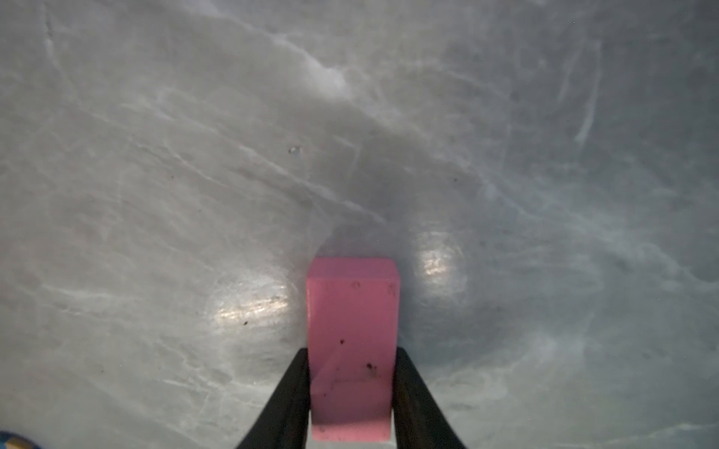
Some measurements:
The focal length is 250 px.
1. Would you say the pink block seen at x=352, y=311 is behind the spot at pixel x=248, y=381, depth-wise, from the camera's view?
(a) Yes
(b) No
b
2. How much distance separates the camera from the spot at pixel x=88, y=295?
(a) 41.2 centimeters
(b) 15.4 centimeters
(c) 25.2 centimeters
(d) 9.4 centimeters
d
3. Judging from the image, how far is the spot at pixel x=99, y=256 from the pink block seen at x=352, y=311?
(a) 4.9 centimeters
(b) 33.6 centimeters
(c) 9.3 centimeters
(d) 17.7 centimeters
c
4. Next, the distance between the spot at pixel x=88, y=295 and the spot at pixel x=138, y=99.
(a) 2.2 centimeters
(b) 7.2 centimeters
(c) 3.9 centimeters
(d) 13.0 centimeters
b
5. Is the spot at pixel x=177, y=56 or the spot at pixel x=576, y=353 the nearer one?
(a) the spot at pixel x=576, y=353
(b) the spot at pixel x=177, y=56
b
6. distance camera the spot at pixel x=138, y=99
(a) 21.3 centimeters
(b) 12.9 centimeters
(c) 4.7 centimeters
(d) 7.8 centimeters
d
7. Depth of the spot at pixel x=274, y=281 from the viewer?
(a) 9.2 centimeters
(b) 6.3 centimeters
a
8. How far is the spot at pixel x=576, y=353 located from the spot at pixel x=177, y=56?
(a) 17.0 centimeters
(b) 59.7 centimeters
(c) 31.8 centimeters
a
